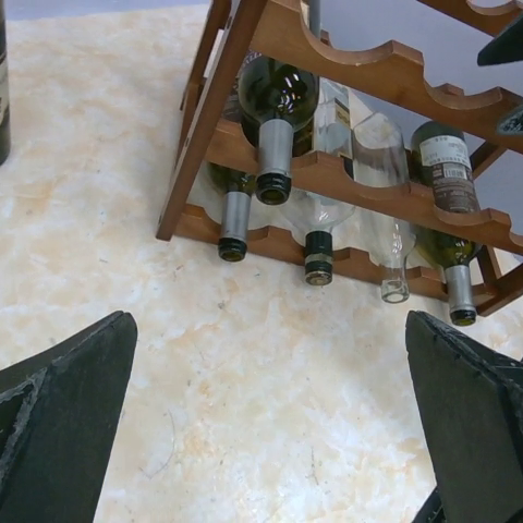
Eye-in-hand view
Right or left — which way should the gripper go to line up with the green wine bottle at pixel (233, 182)?
Answer: left
Does a 20 cm forward stroke of the gripper leave the fingertips short of the green wine bottle at pixel (233, 182)?
Answer: yes
